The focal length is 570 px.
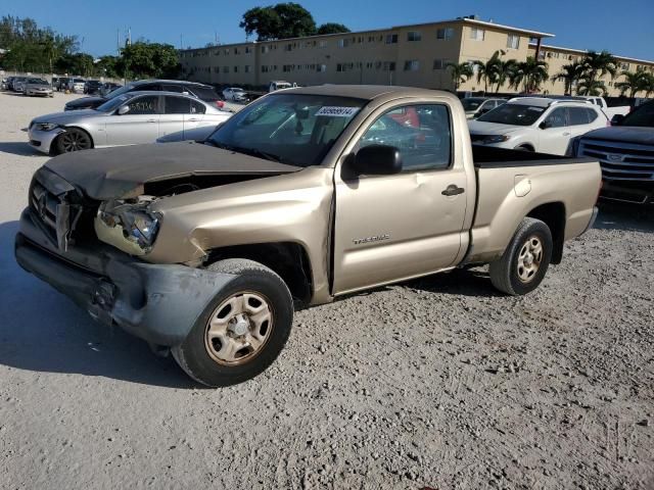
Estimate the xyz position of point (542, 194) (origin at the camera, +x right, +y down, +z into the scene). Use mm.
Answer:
(1931, -454, 5086)

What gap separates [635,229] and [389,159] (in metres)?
6.50

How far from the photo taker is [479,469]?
112 inches

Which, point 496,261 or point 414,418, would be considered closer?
point 414,418

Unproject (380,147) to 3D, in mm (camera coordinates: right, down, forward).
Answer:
(346, -629, 3650)

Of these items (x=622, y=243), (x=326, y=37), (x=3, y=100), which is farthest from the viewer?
(x=326, y=37)

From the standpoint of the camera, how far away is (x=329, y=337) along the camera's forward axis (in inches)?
165

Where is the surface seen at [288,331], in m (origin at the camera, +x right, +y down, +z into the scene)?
(-0.24, 0.55, 3.60)

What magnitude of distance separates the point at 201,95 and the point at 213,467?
15219 mm

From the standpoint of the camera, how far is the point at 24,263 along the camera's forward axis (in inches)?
152

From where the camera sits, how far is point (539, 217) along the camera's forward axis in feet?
18.5

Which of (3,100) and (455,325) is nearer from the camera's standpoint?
(455,325)

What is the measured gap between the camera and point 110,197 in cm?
324

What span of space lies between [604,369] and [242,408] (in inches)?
101

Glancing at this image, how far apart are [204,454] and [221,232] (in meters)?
1.19

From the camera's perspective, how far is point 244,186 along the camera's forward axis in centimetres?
339

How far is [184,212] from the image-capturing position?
3.10 metres

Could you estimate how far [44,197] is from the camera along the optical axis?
3791 mm

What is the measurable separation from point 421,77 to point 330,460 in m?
55.8

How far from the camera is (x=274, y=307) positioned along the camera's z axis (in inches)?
138

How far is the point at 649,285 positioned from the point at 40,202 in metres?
5.75

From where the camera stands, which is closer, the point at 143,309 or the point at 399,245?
the point at 143,309

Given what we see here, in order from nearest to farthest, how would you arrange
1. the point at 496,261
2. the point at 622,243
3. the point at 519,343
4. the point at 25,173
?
1. the point at 519,343
2. the point at 496,261
3. the point at 622,243
4. the point at 25,173
